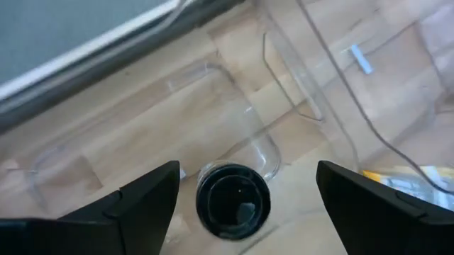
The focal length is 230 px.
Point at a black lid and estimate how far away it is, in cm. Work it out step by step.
Position in the image: (232, 202)
Endpoints: (206, 228), (259, 175)
Apparent span = sqrt((259 - 206)**2 + (228 - 175)**2) = 75 px
Actual span ~ 4.3 cm
Distance from the camera = focal length * actual span / apparent span = 230 * 4.3 / 75 = 13.2 cm
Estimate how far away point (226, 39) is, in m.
0.258
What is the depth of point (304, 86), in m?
0.261
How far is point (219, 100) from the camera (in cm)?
24.9
